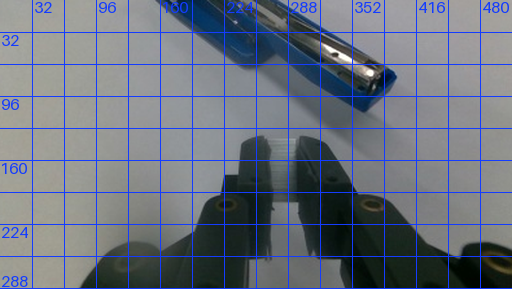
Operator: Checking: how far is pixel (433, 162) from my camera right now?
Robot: 15.5 cm
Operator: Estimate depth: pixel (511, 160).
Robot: 15.1 cm
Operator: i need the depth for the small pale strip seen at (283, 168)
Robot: 9.3 cm
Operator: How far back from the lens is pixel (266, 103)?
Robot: 18.4 cm
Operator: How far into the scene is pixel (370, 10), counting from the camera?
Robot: 21.3 cm
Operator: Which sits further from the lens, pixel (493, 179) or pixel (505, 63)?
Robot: pixel (505, 63)
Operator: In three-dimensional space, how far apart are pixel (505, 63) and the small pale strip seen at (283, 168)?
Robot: 18.5 cm
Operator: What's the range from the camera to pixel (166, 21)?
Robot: 22.9 cm
